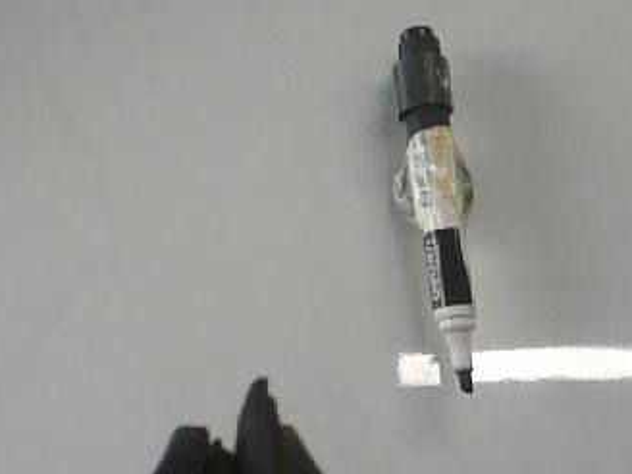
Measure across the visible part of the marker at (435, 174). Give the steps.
Physical size: about 12.3 cm
Edge pixels: (407, 30), (471, 357)
Size in the image = sqrt((471 - 407)^2 + (357 - 30)^2) = 333 px
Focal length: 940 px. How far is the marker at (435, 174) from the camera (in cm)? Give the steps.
Distance = focal length * physical size / size in the image = 940 * 12.3 / 333 = 34.7 cm
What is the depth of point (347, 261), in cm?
36.1
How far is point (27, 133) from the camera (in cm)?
38.7
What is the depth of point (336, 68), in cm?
37.8
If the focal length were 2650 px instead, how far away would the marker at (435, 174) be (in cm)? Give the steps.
Distance = focal length * physical size / size in the image = 2650 * 12.3 / 333 = 97.9 cm
